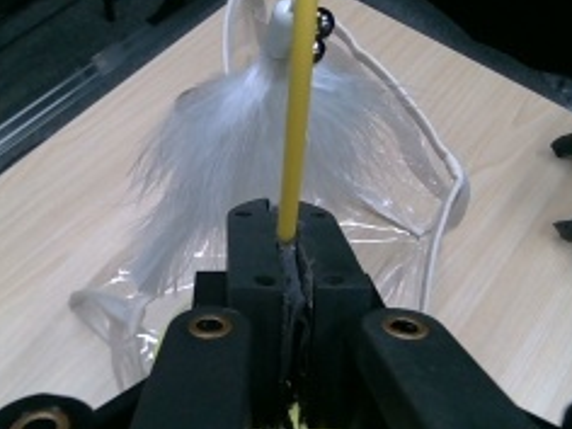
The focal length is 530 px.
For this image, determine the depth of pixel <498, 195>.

It's 52 centimeters away.

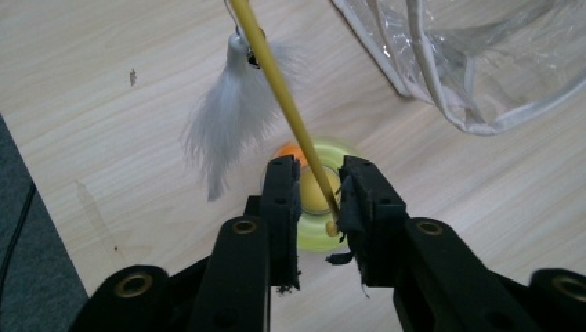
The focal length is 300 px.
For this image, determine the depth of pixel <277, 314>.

It's 25 centimeters away.

